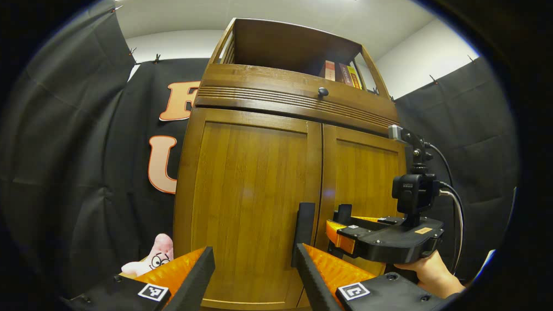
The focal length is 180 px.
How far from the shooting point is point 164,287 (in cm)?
5.7

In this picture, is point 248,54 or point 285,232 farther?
point 248,54

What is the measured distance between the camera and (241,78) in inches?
14.81

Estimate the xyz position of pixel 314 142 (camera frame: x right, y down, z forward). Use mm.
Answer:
(81, -32, 364)

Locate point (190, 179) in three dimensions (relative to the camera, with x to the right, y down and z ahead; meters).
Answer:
(-0.156, 0.049, 0.289)

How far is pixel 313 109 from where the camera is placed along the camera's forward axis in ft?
1.250

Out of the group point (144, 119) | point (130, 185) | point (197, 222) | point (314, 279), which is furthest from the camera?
point (144, 119)

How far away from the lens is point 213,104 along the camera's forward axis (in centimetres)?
33.6

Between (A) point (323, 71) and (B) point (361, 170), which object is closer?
(B) point (361, 170)

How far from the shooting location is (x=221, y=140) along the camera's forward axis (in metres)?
0.323

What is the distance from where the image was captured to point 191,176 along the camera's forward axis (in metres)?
0.291

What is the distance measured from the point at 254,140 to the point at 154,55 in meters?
1.362

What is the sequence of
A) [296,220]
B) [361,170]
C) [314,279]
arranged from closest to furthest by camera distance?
[314,279] → [296,220] → [361,170]

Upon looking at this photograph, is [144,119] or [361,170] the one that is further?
[144,119]

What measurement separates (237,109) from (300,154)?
16.7cm

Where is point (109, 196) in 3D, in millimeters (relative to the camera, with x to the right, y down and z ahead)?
(-798, 206, 534)

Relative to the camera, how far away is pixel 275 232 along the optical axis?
1.005ft

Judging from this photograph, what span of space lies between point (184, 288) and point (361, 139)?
0.439m

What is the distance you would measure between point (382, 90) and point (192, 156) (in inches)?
25.61

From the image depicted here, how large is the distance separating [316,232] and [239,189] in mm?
185

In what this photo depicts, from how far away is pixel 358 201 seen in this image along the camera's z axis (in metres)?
0.355

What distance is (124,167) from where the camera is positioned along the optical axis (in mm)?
623

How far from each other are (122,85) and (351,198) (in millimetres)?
1252
